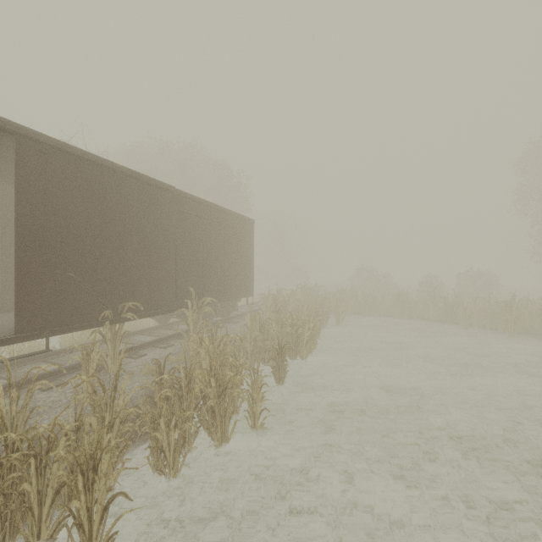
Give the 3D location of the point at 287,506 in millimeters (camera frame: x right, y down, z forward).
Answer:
(238, 3393, 3898)

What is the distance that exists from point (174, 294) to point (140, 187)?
3076mm

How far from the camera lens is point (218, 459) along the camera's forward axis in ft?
15.9

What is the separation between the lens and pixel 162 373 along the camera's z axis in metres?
5.34

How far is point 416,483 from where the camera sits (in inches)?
170

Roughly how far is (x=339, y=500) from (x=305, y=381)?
13.5ft

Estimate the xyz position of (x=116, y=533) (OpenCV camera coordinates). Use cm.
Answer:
(-169, 287, 297)

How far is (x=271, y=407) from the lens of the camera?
21.7 ft

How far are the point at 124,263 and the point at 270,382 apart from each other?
204 inches

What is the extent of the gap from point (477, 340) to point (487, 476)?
9808 millimetres

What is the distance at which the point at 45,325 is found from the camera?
4.96 m

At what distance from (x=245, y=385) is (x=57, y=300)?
16.5 ft

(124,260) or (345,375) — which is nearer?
(124,260)

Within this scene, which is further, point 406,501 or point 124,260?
point 124,260

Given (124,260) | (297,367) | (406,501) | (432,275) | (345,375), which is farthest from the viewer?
(432,275)

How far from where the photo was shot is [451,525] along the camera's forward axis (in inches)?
143

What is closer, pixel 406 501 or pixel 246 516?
pixel 246 516

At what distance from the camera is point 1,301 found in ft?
23.0

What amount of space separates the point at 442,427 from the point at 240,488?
4453 mm

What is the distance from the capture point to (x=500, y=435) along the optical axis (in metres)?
5.52

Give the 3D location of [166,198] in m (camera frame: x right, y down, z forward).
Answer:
(-3.00, -2.08, 7.77)

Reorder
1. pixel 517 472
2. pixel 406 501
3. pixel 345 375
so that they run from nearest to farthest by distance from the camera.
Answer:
pixel 406 501 < pixel 517 472 < pixel 345 375
